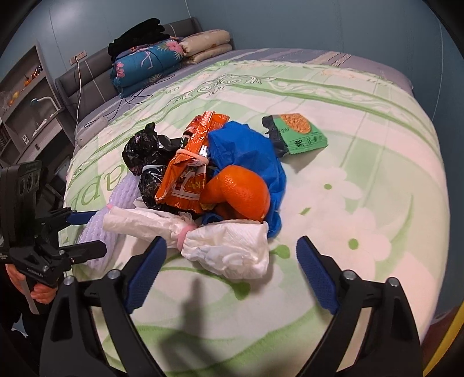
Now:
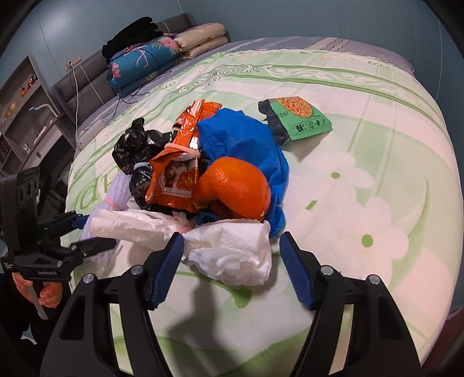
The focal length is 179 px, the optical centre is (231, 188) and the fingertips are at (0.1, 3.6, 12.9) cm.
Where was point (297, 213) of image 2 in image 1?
[292, 218]
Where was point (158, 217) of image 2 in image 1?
[166, 216]
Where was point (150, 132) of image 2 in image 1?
[160, 137]
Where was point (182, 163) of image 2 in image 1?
[191, 168]
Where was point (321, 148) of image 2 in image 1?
[316, 162]
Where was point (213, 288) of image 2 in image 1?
[214, 282]
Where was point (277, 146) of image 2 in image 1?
[277, 158]
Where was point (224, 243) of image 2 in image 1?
[227, 240]
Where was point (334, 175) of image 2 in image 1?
[327, 186]
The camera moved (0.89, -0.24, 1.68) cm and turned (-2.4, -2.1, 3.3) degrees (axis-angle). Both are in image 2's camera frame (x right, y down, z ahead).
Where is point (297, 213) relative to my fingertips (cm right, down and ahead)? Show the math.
Match in image 1: (292, 218)
Lens distortion: small
With the camera's turn undone = (292, 218) rotated by (2.4, 2.1, -3.3) degrees = (300, 207)
Parallax in y = 207 - 213 = -6 px, too small to triangulate
Estimated depth ≈ 12.8 cm
Right of the camera ≈ 5.0 cm
Down from the camera ≈ 1.9 cm
From the fingertips = (right, down, depth) - fingertips = (5.0, 1.9, 12.8) - (0.1, 3.6, 12.9) = (4.9, -1.7, -0.1) cm
Between the fingers? maybe
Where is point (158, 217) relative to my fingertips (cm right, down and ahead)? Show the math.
Match in image 1: (166, 216)
Lens distortion: too large to triangulate
Estimated depth ≈ 13.4 cm
Right of the camera ≈ -5.9 cm
Down from the camera ≈ 2.3 cm
From the fingertips = (right, down, depth) - fingertips = (-5.9, 2.3, 13.4) - (0.1, 3.6, 12.9) = (-6.0, -1.3, 0.5) cm
Between the fingers? no
